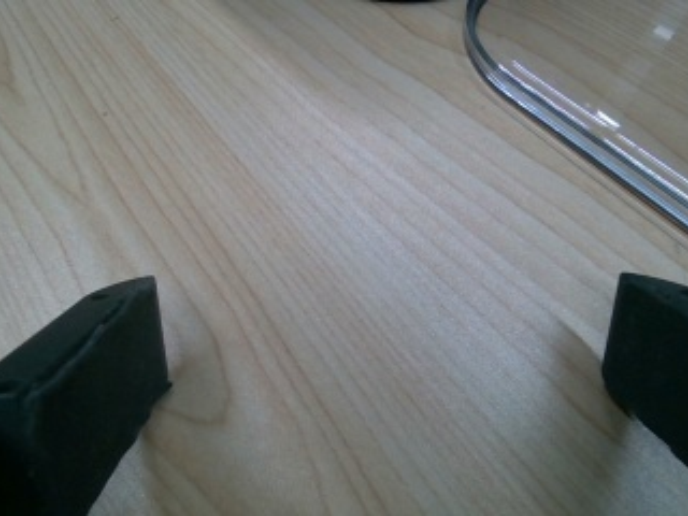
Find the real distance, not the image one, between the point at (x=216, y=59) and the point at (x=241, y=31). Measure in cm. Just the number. 1.4
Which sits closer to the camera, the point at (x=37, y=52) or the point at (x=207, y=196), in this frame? point at (x=207, y=196)
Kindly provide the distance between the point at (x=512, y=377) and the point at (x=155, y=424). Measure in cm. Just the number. 7.2
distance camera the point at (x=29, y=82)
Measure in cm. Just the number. 13.1
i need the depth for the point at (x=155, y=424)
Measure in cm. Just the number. 9.0
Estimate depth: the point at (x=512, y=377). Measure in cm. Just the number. 9.6
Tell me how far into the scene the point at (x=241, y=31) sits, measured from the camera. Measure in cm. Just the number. 14.2
